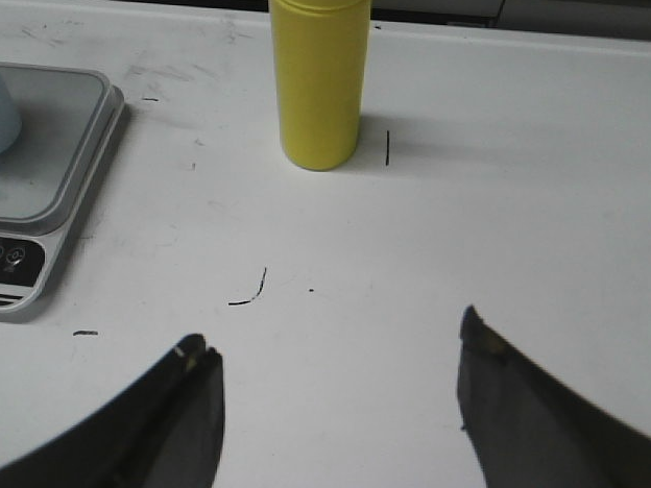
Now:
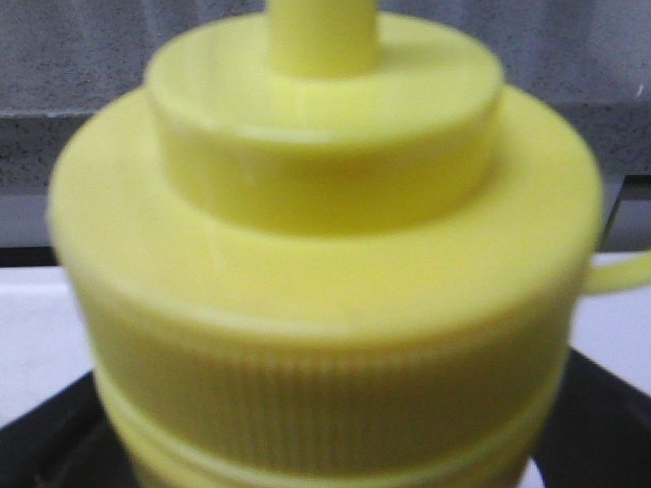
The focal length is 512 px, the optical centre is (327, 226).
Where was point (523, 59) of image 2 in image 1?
out of view
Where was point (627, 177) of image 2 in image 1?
out of view
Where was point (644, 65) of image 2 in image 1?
out of view
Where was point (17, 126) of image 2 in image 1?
out of view
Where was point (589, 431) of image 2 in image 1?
on the gripper
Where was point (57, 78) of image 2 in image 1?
out of view
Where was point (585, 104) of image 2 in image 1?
out of view
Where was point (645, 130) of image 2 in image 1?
out of view
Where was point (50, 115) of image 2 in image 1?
out of view
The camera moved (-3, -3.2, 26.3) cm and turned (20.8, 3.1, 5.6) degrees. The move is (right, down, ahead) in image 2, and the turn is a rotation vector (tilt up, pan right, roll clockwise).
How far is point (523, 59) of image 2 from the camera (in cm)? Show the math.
Match in image 1: out of view, so can't triangulate
Depth ≈ 30.0 cm
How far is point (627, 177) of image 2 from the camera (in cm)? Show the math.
Match in image 1: out of view, so can't triangulate
Depth ≈ 27.5 cm
